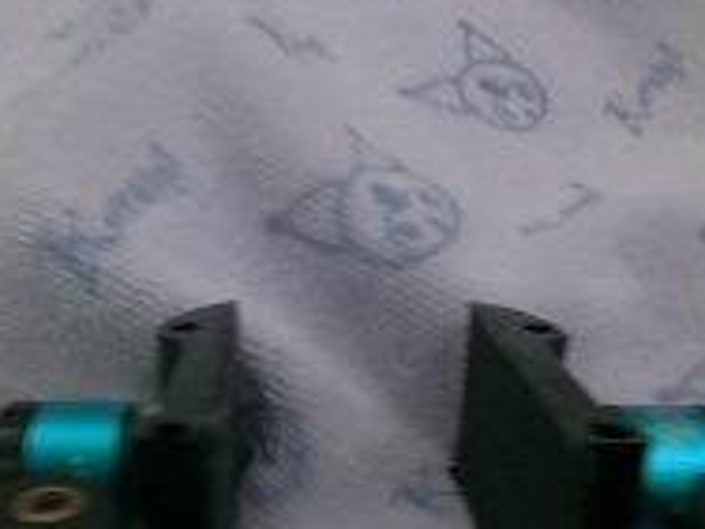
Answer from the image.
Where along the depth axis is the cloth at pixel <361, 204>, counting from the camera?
Its depth is about 12.7 cm.
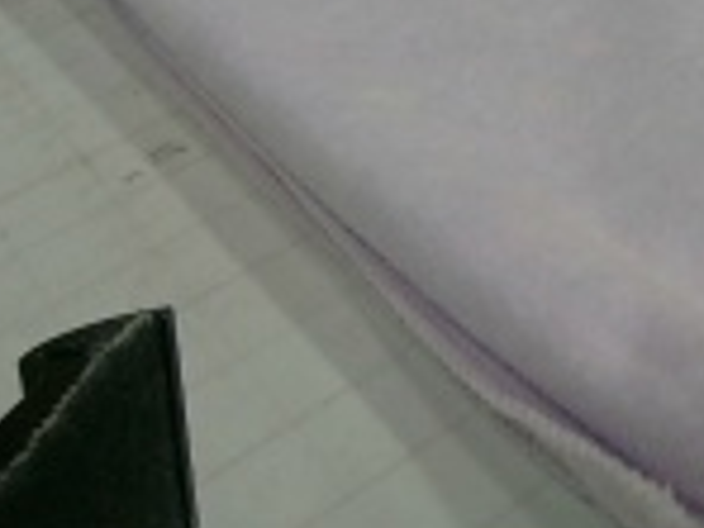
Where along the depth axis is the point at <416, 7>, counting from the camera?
Its depth is about 25.6 cm.
